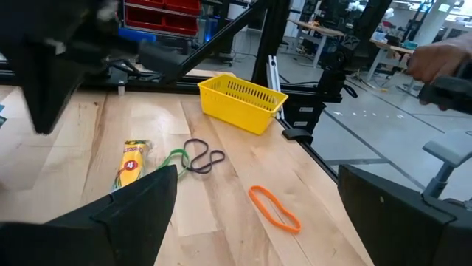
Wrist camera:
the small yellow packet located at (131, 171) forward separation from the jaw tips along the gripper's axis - 133 mm
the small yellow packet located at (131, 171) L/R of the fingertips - Left
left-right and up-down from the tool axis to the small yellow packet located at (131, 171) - Left: 126 mm; down: 70 mm
